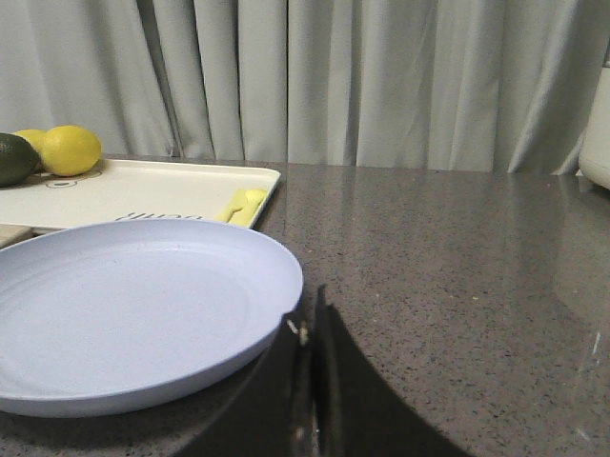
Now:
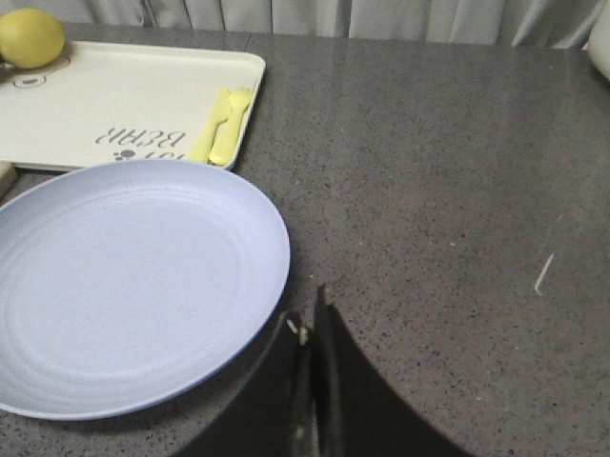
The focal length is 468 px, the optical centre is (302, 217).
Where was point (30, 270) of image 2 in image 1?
[26, 308]
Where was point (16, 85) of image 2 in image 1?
[49, 186]
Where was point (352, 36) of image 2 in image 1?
[359, 165]
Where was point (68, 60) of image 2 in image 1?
[99, 173]
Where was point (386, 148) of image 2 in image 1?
[397, 230]
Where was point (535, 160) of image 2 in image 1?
[548, 242]
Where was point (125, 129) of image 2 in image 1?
[144, 213]
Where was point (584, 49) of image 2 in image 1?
[578, 174]
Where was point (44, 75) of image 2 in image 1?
[75, 181]
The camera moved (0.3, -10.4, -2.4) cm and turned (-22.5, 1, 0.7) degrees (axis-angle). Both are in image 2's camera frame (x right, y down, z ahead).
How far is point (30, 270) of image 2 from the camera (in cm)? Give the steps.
Same point in image 1: (26, 308)
Lens distortion: small
With the camera's turn undone = (26, 308) rotated by (22.5, -1, -0.7) degrees = (15, 125)
Shift in y = 125 - 270 = -145 px
Pixels from centre = 125 - 217 = -92 px
Depth = (focal length * move down - pixels from centre * move ahead) / shift = (468 * (-10.4) - (-92) * (-2.4)) / (-145) = (-4867.2 - 220.8) / (-145) = -5088 / (-145) = 35.1 cm
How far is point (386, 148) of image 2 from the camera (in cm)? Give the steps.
Same point in image 1: (397, 230)
Lens distortion: small
With the camera's turn undone = (397, 230) rotated by (22.5, -1, -0.7) degrees = (394, 37)
Shift in y = 37 - 148 = -111 px
Pixels from centre = 37 - 217 = -180 px
Depth = (focal length * move down - pixels from centre * move ahead) / shift = (468 * (-10.4) - (-180) * (-2.4)) / (-111) = (-4867.2 - 432) / (-111) = -5299.2 / (-111) = 47.7 cm
